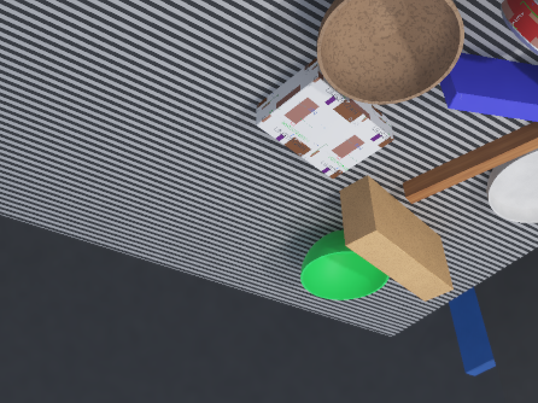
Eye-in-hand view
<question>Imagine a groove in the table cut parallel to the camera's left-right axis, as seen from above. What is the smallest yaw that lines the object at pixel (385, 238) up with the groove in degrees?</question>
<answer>47</answer>
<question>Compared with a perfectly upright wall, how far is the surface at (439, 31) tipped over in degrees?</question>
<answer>37</answer>
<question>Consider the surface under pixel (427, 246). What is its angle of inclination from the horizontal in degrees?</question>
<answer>90</answer>
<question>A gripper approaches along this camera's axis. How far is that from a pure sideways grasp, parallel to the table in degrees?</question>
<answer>40</answer>
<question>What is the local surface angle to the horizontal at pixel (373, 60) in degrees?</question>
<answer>41</answer>
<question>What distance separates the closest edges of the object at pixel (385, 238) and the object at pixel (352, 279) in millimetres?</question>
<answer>7</answer>
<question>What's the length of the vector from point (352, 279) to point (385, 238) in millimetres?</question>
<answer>183</answer>
